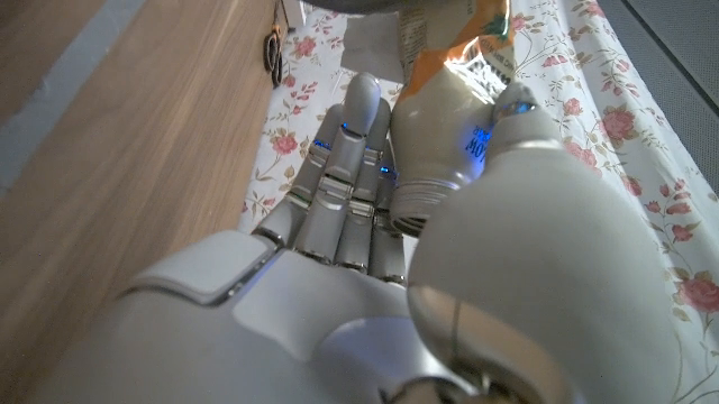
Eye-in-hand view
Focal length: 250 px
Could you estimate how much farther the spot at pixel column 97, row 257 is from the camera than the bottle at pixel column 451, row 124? around 4.0 in
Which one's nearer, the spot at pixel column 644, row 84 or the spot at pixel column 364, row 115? the spot at pixel column 364, row 115
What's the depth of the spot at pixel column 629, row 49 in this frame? around 23.1 in
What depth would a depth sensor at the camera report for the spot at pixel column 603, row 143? around 17.8 in
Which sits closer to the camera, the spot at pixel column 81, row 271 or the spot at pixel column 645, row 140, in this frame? the spot at pixel column 81, row 271
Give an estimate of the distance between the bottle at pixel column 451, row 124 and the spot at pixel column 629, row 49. around 32.8 in
